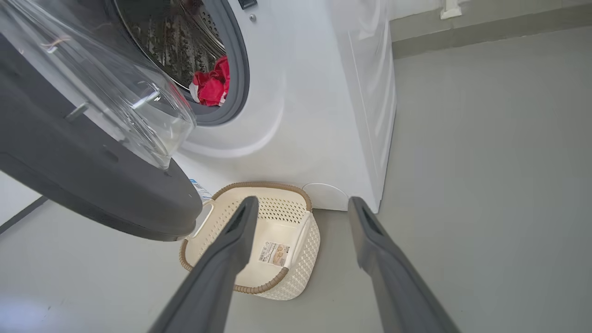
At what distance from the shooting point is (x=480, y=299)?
376mm

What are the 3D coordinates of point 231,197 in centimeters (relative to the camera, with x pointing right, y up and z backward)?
(-17.3, -3.2, -61.8)

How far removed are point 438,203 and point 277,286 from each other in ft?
1.314

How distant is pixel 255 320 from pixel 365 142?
44.8 cm

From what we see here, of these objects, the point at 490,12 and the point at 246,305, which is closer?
the point at 246,305

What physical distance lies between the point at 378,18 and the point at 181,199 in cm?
51.0

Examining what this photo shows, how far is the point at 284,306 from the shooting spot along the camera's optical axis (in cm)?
50.1

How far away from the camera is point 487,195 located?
481 millimetres

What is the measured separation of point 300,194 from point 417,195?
28.8 cm

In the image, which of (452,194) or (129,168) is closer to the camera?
(129,168)

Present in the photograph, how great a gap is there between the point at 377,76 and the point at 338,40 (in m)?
0.239

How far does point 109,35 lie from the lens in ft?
1.377

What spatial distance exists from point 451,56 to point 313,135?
843 mm

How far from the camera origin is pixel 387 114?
24.01 inches

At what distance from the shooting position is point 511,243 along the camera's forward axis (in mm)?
410

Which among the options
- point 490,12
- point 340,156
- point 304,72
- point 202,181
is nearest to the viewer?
point 304,72

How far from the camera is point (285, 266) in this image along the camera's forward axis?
385 mm

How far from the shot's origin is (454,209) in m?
0.491

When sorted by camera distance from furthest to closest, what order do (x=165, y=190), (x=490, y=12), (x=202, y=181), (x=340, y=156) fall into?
(x=490, y=12), (x=202, y=181), (x=340, y=156), (x=165, y=190)

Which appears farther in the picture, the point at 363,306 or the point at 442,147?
the point at 442,147

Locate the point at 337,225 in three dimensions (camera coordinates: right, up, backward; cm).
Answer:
(10.6, -10.2, -57.6)

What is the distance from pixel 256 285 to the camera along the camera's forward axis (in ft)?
1.782

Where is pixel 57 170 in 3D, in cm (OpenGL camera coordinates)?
(-16.8, 1.1, -15.4)
